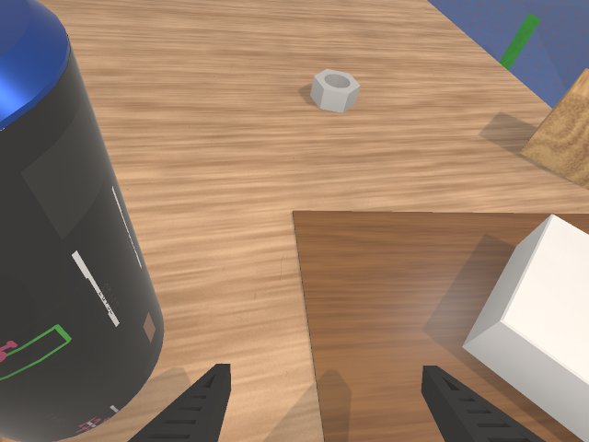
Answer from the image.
Question: Work out how far the nut at pixel (332,95) is from the camera's viewpoint. Reply in plain English.
Answer: The image puts the nut at pixel (332,95) at a depth of 262 millimetres.

Question: From the camera's point of view, is the block at pixel (565,135) or the spot at (174,233) farther away? Reply in plain English.
Answer: Between the spot at (174,233) and the block at pixel (565,135), the more distant from the lens is the block at pixel (565,135).

Question: Where along the depth axis is the can at pixel (63,247), counting from the camera? Reply in plain English.
Answer: By my estimate, the can at pixel (63,247) is 64 millimetres from the camera.

